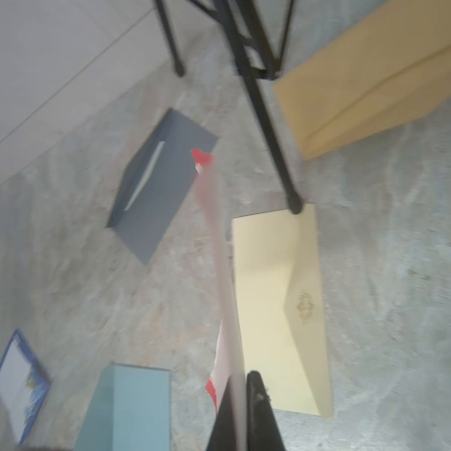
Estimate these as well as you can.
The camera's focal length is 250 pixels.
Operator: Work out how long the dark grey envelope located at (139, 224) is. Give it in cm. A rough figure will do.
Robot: 22 centimeters.
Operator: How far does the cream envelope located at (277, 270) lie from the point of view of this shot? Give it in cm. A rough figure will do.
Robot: 32 centimeters.
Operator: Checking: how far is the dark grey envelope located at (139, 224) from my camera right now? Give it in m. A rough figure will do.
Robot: 0.43 meters.
